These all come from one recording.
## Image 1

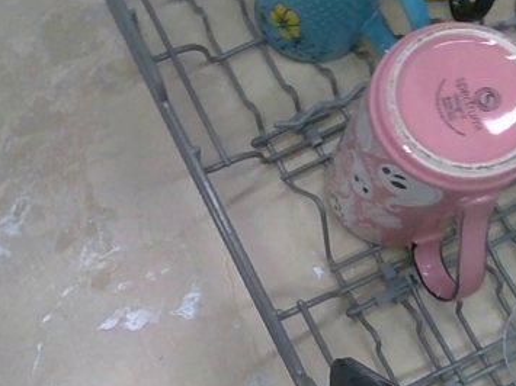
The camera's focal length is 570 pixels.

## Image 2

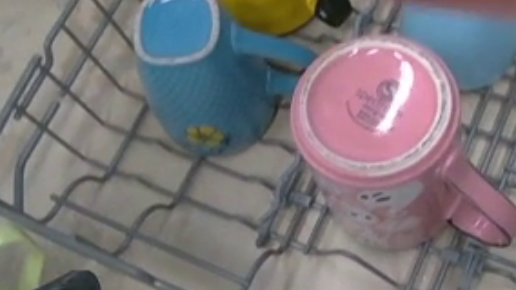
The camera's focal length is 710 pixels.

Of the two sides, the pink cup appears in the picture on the right.
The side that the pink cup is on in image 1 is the right.
